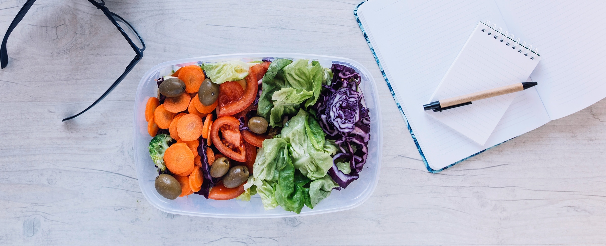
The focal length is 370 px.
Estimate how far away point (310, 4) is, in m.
0.458
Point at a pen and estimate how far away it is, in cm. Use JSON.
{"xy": [476, 96], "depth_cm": 43.7}
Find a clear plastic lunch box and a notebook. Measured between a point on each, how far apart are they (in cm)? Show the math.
Clear plastic lunch box: at (256, 203), depth ≈ 44.9 cm
Notebook: at (483, 74), depth ≈ 44.9 cm
Offset in the image plane ≈ 31.7 cm
Depth offset = 44.9 - 44.9 = 0.0 cm
Straight-line distance = sqrt(offset in the image plane^2 + depth offset^2) = sqrt(31.7^2 + 0.0^2) = 31.7 cm
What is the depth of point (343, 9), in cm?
46.2
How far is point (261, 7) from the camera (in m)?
0.458
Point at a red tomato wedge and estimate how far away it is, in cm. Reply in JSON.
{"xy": [228, 138], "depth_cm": 42.3}
